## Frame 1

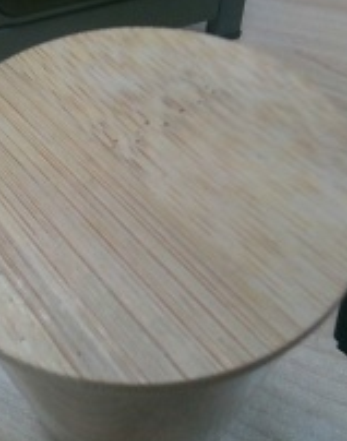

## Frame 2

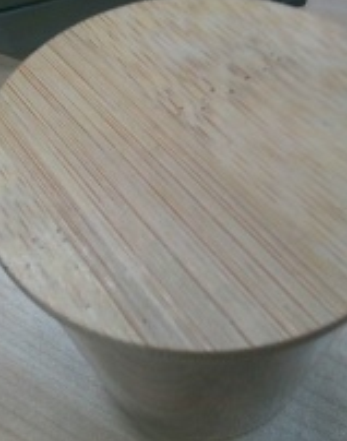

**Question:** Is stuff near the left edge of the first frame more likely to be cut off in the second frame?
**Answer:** No

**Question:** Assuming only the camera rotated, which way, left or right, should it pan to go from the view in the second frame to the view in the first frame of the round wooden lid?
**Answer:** Right

